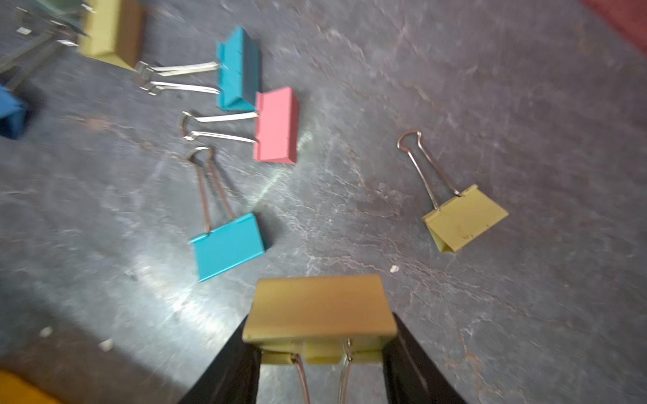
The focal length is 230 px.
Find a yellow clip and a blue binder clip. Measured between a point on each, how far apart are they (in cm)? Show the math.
Yellow clip: at (457, 221), depth ≈ 17.9 cm
Blue binder clip: at (237, 63), depth ≈ 17.6 cm
Difference across the image ≈ 20.7 cm
Depth difference = 17.9 - 17.6 = 0.3 cm
Distance = sqrt(difference across the image^2 + depth difference^2) = sqrt(20.7^2 + 0.3^2) = 20.7 cm
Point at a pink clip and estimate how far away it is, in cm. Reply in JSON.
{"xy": [277, 104], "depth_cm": 17.8}
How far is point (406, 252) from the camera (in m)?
0.193
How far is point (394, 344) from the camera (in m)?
0.080
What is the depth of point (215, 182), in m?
0.193
